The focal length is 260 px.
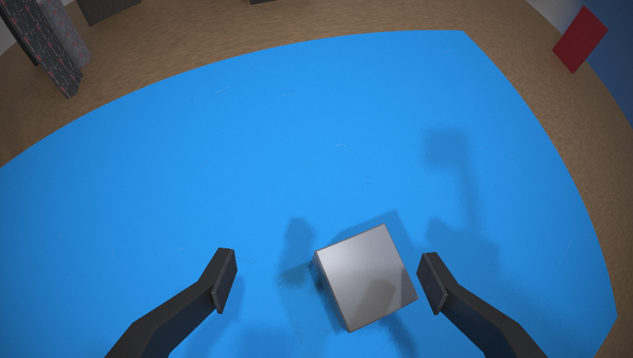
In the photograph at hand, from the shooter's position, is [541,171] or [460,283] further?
[541,171]

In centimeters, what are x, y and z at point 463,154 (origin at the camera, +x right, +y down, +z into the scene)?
(15.2, -2.6, 24.3)

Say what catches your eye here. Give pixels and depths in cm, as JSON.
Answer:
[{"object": "block", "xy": [364, 277], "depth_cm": 14.9}]

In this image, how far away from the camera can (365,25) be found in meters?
1.54

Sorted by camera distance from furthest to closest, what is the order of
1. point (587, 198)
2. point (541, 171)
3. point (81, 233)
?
point (587, 198) > point (541, 171) > point (81, 233)

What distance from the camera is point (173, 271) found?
181 mm

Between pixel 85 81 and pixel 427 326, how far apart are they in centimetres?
220.7

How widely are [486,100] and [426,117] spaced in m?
0.11

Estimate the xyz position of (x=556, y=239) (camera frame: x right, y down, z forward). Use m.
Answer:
(0.275, 0.069, 0.206)

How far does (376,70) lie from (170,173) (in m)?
0.25

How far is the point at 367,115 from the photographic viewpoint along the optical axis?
0.837 feet

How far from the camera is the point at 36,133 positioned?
107.3cm

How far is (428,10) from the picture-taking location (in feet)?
5.74

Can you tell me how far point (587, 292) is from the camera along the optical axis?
6.94 inches

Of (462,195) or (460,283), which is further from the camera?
(462,195)

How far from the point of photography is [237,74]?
27.2cm

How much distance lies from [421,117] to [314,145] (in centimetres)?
12.1

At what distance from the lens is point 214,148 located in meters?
0.23
